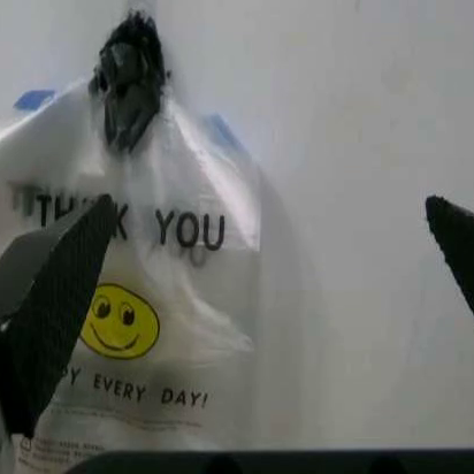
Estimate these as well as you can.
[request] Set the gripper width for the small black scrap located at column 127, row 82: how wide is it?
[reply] 2.9 inches.
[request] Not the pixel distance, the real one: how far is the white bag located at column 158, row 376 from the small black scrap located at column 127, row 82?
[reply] 10.1 inches.
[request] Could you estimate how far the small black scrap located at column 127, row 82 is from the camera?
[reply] 16.3 inches.
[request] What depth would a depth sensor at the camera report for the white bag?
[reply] 17.2 inches.
